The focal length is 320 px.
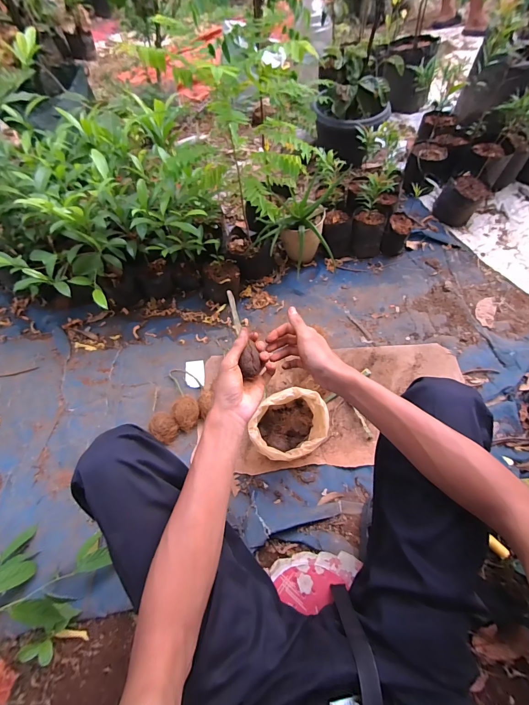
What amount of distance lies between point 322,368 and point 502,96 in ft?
5.752

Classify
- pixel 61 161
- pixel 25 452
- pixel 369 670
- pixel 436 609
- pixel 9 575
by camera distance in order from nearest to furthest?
1. pixel 369 670
2. pixel 436 609
3. pixel 9 575
4. pixel 25 452
5. pixel 61 161

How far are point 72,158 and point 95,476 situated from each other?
44.62 inches

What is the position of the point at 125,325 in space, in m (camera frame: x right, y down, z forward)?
(-0.508, -0.100, 1.170)

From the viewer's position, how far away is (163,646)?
12.61 inches

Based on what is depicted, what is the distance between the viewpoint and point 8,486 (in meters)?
0.844

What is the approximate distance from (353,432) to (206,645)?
64.8 cm

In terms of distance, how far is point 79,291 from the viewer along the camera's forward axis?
120.4 centimetres

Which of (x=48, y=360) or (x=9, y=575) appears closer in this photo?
(x=9, y=575)

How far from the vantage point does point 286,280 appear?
1.217m

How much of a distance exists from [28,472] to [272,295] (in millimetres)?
926

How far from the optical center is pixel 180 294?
48.45 inches

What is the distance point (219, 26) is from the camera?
803 mm

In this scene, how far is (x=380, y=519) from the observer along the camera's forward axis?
0.506m

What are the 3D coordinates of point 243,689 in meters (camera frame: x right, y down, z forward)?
(-0.024, 0.396, 0.376)

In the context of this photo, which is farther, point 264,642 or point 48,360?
point 48,360

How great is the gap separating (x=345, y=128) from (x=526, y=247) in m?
0.888

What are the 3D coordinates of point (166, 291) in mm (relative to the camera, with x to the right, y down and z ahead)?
(-365, -227, 1190)

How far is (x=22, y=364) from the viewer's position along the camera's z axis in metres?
1.092

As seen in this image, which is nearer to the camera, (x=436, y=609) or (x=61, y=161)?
(x=436, y=609)

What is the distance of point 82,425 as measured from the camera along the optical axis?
93.8 cm

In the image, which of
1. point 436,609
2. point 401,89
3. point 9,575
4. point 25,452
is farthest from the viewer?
point 401,89

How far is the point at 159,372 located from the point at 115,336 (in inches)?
9.66
